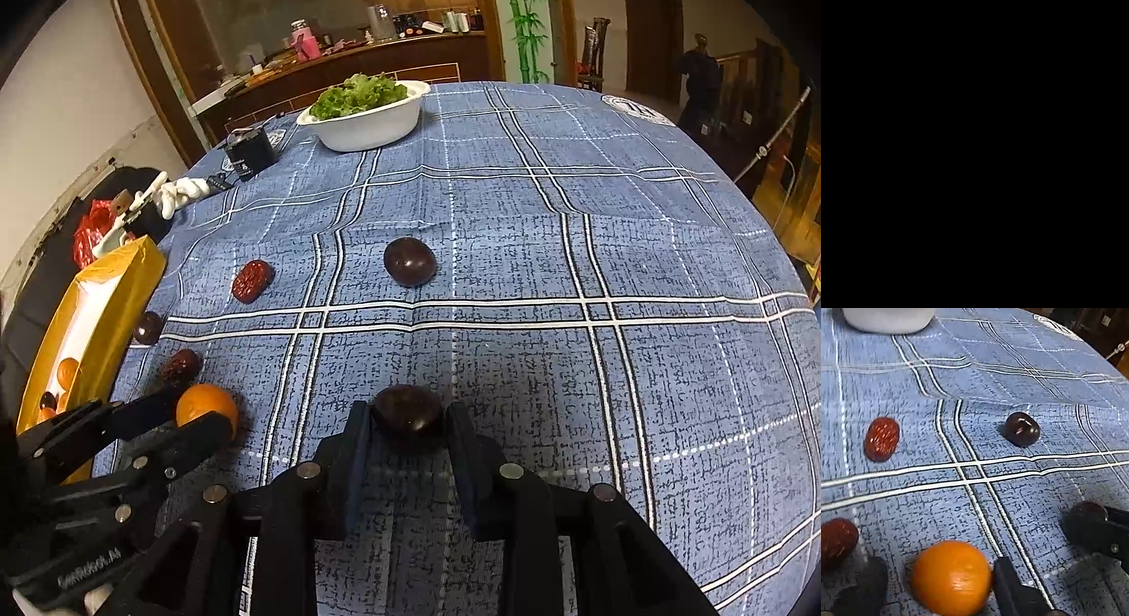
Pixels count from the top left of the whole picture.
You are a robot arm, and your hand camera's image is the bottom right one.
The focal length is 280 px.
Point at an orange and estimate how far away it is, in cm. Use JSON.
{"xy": [950, 579], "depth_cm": 10.7}
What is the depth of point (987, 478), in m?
0.181
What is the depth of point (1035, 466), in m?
0.202
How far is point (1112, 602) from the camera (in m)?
0.140
